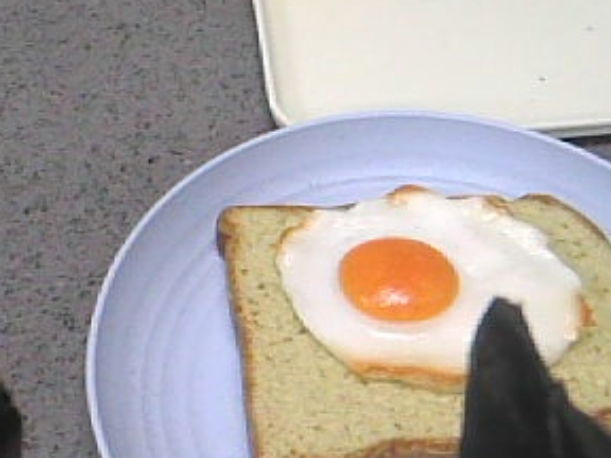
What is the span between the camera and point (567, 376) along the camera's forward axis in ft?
1.130

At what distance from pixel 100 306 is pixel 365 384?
0.093 metres

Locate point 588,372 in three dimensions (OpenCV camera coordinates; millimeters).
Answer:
(92, 46, 346)

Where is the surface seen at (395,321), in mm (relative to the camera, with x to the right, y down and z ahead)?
(30, 30, 347)

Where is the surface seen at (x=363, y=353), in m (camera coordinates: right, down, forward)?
(0.019, 0.041, 0.343)

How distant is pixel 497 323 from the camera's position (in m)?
0.115

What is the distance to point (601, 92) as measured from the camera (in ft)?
1.553

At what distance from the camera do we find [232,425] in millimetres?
353

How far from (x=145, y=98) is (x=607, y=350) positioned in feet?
0.765

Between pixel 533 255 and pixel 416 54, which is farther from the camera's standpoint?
pixel 416 54

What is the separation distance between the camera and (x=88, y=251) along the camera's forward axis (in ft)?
1.350

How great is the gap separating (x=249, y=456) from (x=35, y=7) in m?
0.282

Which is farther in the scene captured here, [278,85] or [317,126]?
[278,85]

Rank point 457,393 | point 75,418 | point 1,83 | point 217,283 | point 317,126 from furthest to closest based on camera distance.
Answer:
1. point 1,83
2. point 317,126
3. point 217,283
4. point 75,418
5. point 457,393

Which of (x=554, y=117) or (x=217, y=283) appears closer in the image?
(x=217, y=283)

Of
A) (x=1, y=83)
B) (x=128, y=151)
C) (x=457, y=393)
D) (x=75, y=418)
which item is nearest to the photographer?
(x=457, y=393)

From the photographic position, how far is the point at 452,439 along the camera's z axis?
32.8cm

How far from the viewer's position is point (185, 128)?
0.459 m

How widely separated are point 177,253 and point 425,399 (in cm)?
10.9

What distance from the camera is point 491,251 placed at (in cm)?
36.9

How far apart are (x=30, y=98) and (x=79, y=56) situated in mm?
36

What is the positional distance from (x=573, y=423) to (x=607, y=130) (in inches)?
14.62

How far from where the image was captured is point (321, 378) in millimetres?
343
